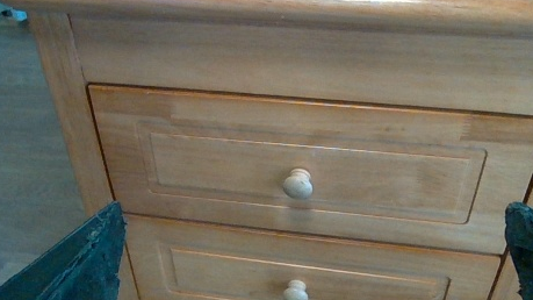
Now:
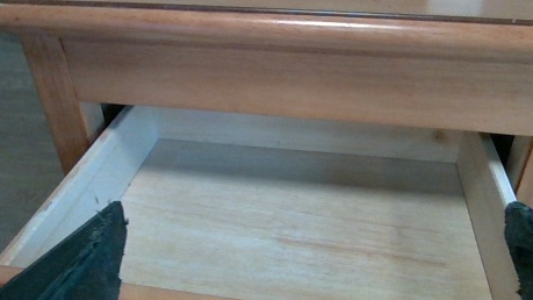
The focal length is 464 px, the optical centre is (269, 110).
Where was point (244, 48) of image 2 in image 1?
[258, 24]
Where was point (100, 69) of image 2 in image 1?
[108, 47]
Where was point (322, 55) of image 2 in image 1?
[338, 31]
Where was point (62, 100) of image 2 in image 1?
[68, 81]
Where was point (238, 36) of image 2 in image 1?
[253, 11]
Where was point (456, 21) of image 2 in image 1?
out of view
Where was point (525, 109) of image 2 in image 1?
out of view
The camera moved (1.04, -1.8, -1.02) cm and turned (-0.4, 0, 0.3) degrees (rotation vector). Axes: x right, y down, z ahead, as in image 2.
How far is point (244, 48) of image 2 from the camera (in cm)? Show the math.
Match in image 1: (258, 24)
Lens distortion: small
With the camera's turn undone = (258, 24) rotated by (0.4, 0, -0.3) degrees = (258, 21)
Disparity in y = 21 - 48 = -27 px
Pixels from centre = 21 - 110 = -89 px
Depth = (focal length * move down - pixels from centre * move ahead) / disparity = (464 * (-1.8) - (-89) * (-1.02)) / (-27) = (-835.2 - 90.78) / (-27) = -925.98 / (-27) = 34.3 cm
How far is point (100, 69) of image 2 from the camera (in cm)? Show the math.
Match in image 1: (108, 47)
Lens distortion: small
With the camera's turn undone = (108, 47) rotated by (0.4, 0, -0.3) degrees = (108, 45)
Disparity in y = 45 - 69 = -24 px
Pixels from centre = 45 - 110 = -65 px
Depth = (focal length * move down - pixels from centre * move ahead) / disparity = (464 * (-1.8) - (-65) * (-1.02)) / (-24) = (-835.2 - 66.3) / (-24) = -901.5 / (-24) = 37.6 cm
